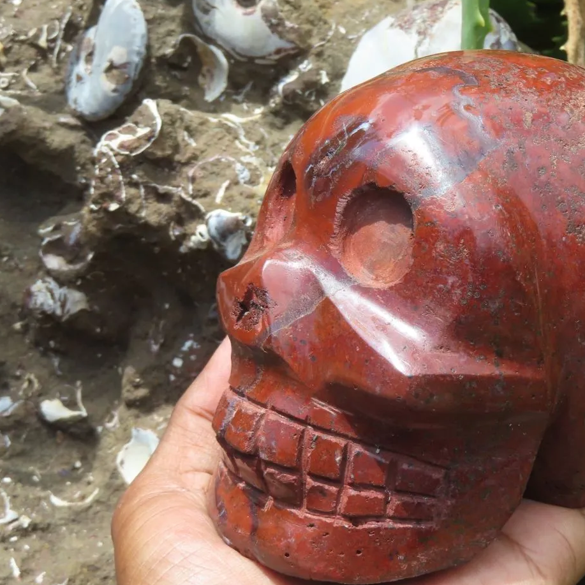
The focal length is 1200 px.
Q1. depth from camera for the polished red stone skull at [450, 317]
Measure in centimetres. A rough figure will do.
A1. 32 centimetres

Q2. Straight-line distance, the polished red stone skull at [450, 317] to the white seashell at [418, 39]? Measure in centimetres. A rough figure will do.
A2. 17 centimetres

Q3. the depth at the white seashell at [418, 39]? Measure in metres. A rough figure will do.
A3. 0.45 metres

